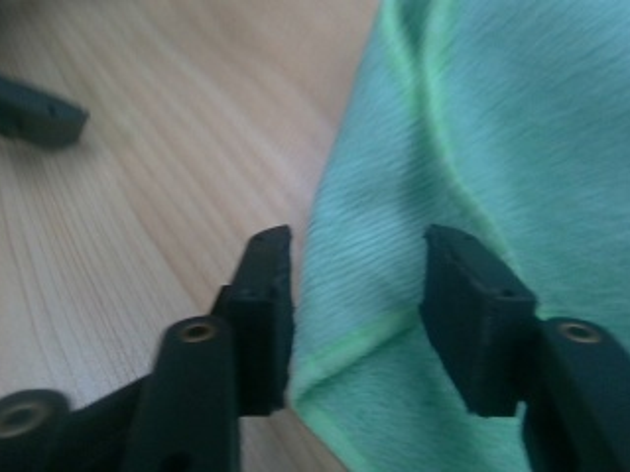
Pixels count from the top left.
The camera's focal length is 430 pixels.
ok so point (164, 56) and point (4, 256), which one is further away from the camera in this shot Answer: Point (164, 56)
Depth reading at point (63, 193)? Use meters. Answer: 0.160 m
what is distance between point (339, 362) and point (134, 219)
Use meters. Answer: 0.094 m
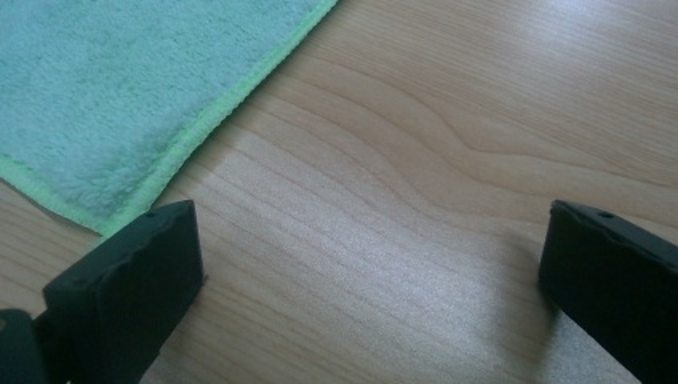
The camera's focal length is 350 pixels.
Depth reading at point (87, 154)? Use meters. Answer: 0.114 m
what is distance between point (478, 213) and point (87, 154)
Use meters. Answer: 0.127 m
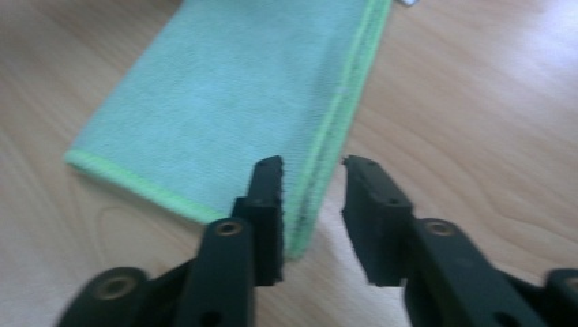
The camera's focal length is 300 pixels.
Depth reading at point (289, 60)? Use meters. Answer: 0.183 m
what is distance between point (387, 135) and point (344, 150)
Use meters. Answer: 0.026 m
